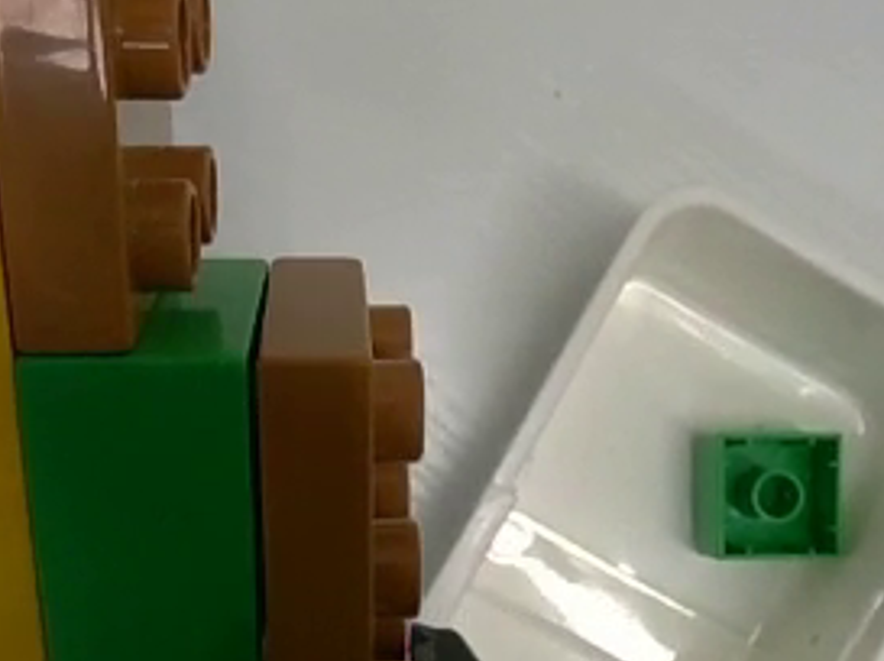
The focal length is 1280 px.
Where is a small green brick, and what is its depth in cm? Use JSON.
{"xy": [769, 487], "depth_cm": 32.3}
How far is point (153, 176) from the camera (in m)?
0.104
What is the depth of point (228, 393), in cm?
10.4
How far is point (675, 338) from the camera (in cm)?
33.7
